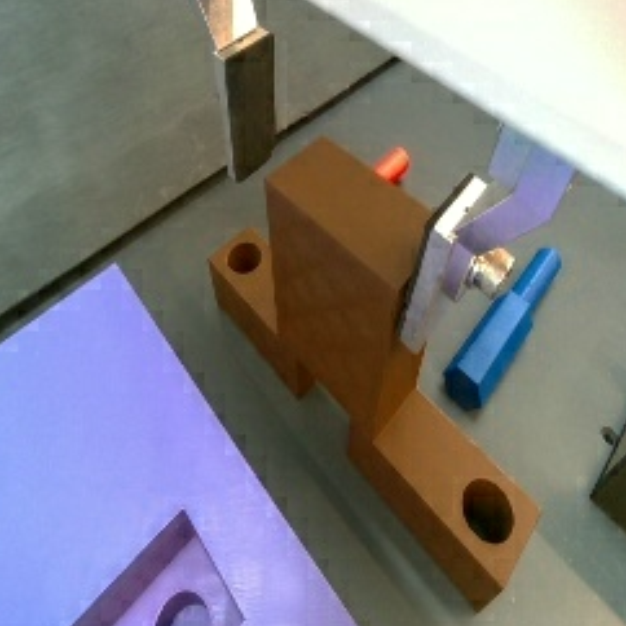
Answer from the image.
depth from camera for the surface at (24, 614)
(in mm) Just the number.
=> 117
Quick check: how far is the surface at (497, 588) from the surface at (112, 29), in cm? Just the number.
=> 31.8
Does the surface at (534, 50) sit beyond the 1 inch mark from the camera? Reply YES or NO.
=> YES
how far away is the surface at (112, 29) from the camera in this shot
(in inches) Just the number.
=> 10.4
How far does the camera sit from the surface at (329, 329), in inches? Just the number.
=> 6.2
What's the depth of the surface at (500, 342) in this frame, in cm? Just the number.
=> 20.8
